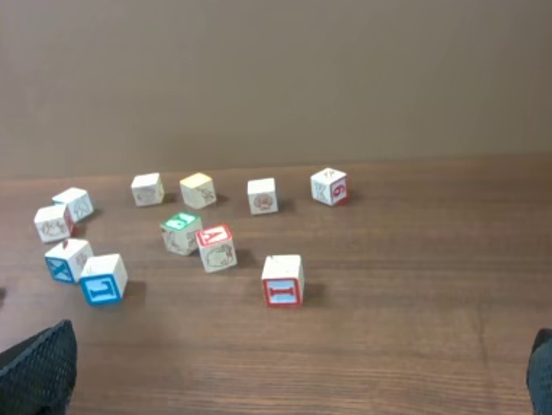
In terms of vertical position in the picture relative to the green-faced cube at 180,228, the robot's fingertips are further down.
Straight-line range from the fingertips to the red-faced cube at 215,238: 35cm.
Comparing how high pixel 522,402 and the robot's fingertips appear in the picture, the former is lower.
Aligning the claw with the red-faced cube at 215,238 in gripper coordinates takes 8cm left and 16cm down.
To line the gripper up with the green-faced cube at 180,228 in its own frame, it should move 12cm left and 16cm down.
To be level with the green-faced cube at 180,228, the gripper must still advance 33cm.
